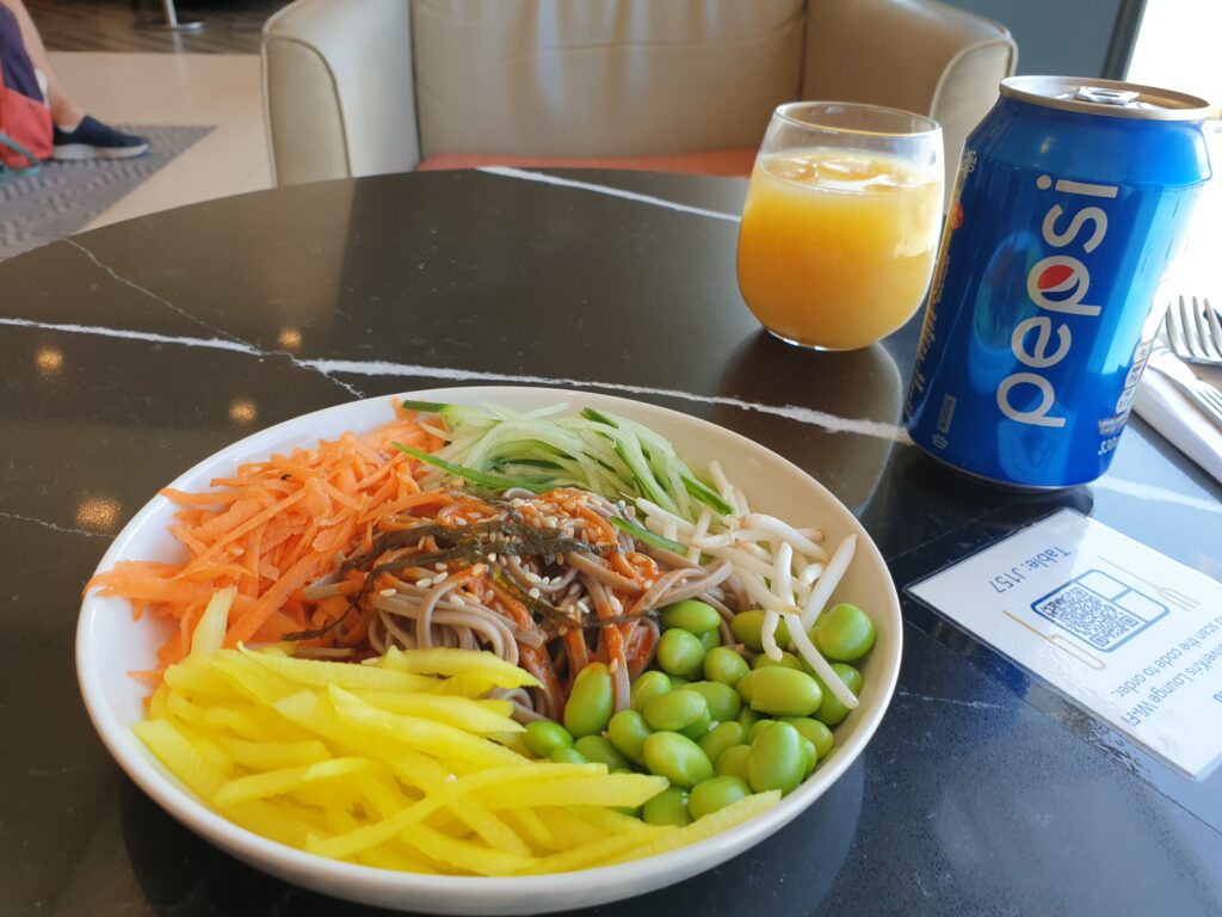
### I'd like to know the width of the glass of orange juice at pixel (841, 221). Give it in cm. Tell me briefly.
The glass of orange juice at pixel (841, 221): about 8.4 centimetres.

### With the gripper opened to 13 centimetres, will the blue aluminum can at pixel (1051, 277) fit between the fingers? (Y/N)
Y.

### i need the depth for the blue aluminum can at pixel (1051, 277)
Give it in cm. Answer in a sentence.
The depth is 36.2 centimetres.

### What would the julienned cucumber at pixel (567, 455) measure tip to tip (cm)? Tell me briefly.
Estimated 9.9 centimetres.

### what length is the soba noodle
Give it in cm. Answer in a sentence.
I'd put the soba noodle at 10.9 centimetres.

